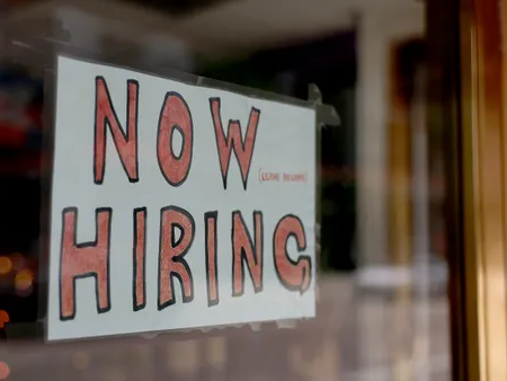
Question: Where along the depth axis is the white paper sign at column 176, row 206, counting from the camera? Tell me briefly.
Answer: Approximately 0.874 meters.

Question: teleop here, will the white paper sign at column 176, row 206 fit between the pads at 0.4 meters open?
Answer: Yes

